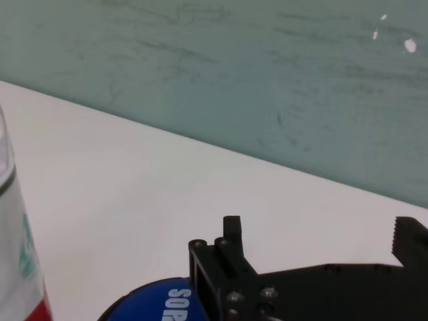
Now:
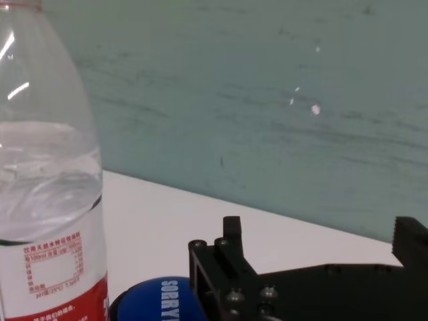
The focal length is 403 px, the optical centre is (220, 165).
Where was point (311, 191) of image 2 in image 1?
[398, 159]
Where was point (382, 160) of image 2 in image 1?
out of view
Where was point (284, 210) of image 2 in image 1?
[358, 182]
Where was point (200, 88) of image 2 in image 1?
[253, 23]
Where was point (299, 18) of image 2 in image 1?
out of view
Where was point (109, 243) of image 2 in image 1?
[136, 216]
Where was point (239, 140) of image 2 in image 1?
[301, 91]
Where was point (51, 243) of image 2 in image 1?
out of view
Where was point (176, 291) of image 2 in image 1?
[186, 303]
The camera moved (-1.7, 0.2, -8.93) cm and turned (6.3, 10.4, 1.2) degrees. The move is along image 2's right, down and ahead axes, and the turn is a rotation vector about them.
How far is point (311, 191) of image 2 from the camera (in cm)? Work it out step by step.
Match in image 1: (398, 159)
Lens distortion: small
Without the rotation = (398, 159) rotated by (-6.3, -10.4, -1.2) degrees = (317, 200)
Parallax in y = 200 - 191 = 9 px, too small to triangulate
Depth ≈ 44.0 cm
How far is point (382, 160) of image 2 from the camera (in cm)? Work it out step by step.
Match in image 1: out of view, so can't triangulate
Depth ≈ 39.5 cm
